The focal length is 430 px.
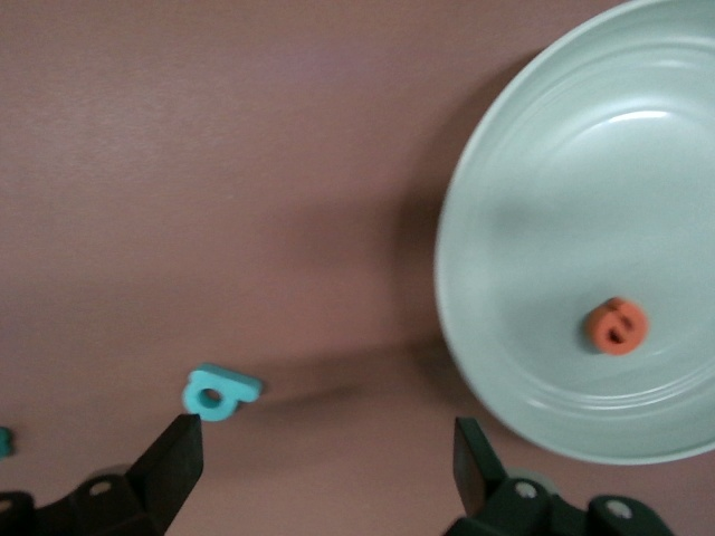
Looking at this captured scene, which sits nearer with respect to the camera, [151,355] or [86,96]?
[86,96]

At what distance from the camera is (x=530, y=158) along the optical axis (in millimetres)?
185

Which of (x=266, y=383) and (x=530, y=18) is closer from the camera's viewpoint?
(x=530, y=18)

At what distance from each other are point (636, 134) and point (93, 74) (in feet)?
0.763

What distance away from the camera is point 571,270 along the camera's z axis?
0.199 metres

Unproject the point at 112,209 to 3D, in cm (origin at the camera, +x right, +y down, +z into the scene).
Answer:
(-10.9, -2.7, 18.9)

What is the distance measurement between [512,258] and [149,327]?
6.70 inches

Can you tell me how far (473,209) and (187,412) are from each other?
16.5cm

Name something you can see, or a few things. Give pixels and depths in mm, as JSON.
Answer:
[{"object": "green plate", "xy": [525, 201], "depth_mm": 190}]

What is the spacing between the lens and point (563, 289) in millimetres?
200

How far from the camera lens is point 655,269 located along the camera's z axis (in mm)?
201

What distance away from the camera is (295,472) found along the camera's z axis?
22.0 cm

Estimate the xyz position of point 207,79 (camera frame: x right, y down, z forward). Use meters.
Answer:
(-0.064, -0.080, 0.180)

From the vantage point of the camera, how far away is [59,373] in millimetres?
203

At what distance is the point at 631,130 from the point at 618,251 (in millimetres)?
54

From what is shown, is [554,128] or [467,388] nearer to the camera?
[554,128]

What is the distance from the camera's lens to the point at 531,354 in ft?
0.670

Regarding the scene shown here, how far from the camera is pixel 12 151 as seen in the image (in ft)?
0.597
